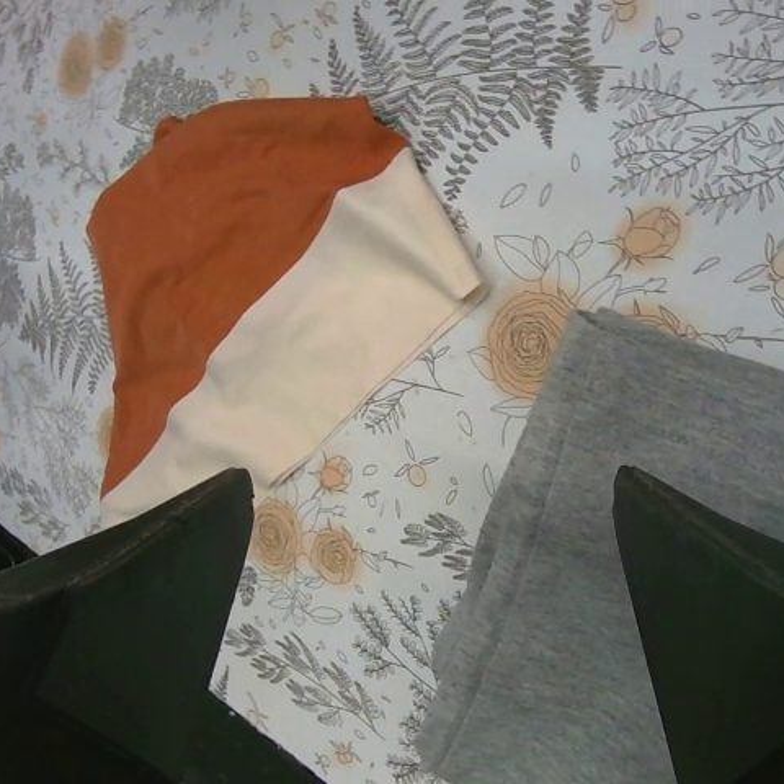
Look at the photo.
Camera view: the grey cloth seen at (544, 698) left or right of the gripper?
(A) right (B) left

(A) right

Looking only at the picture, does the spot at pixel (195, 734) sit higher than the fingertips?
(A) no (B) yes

(A) no

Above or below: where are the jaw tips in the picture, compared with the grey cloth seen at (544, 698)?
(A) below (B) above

(B) above

